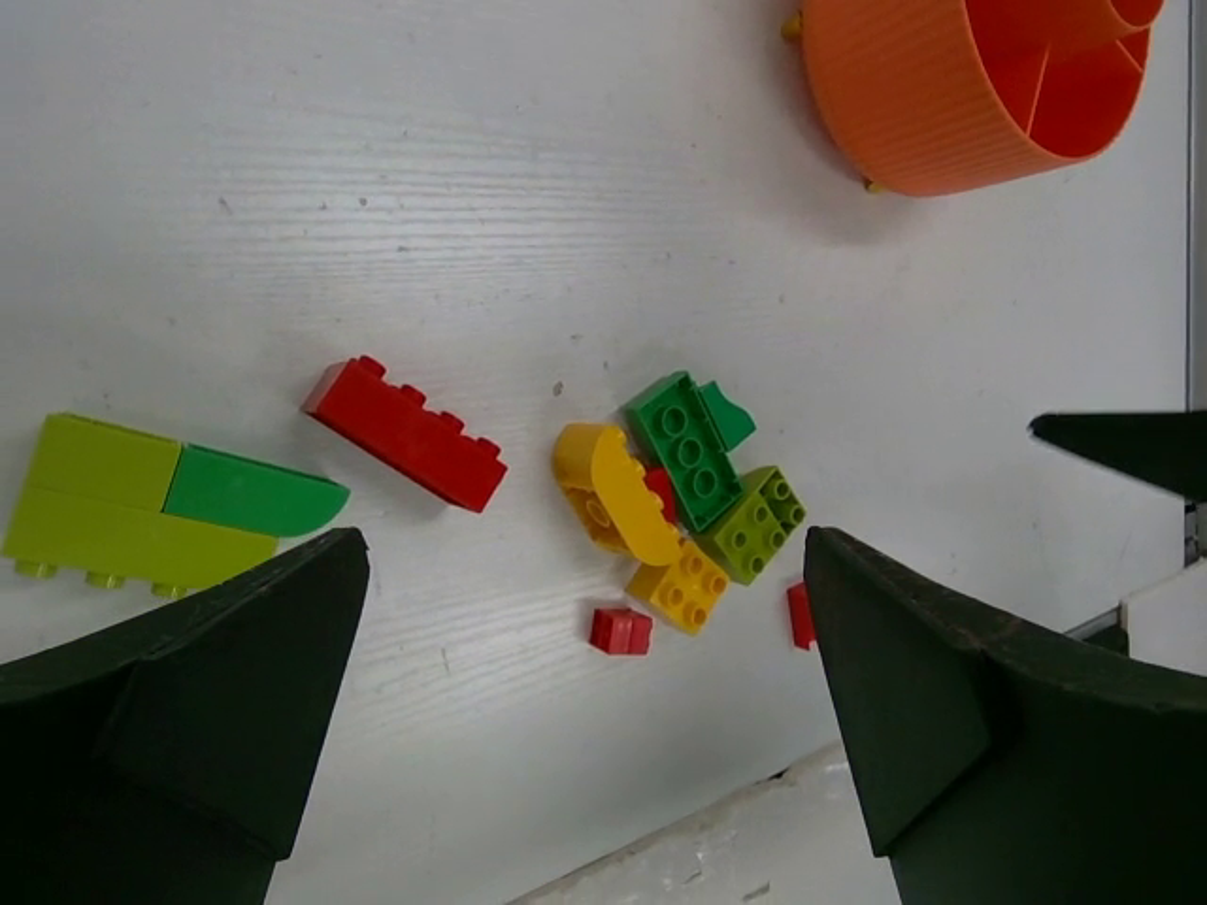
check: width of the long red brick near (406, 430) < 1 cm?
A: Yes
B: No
B
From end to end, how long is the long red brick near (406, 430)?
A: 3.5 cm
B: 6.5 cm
B
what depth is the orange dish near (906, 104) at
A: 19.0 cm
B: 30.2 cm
B
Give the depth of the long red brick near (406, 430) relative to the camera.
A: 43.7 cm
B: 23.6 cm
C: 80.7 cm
B
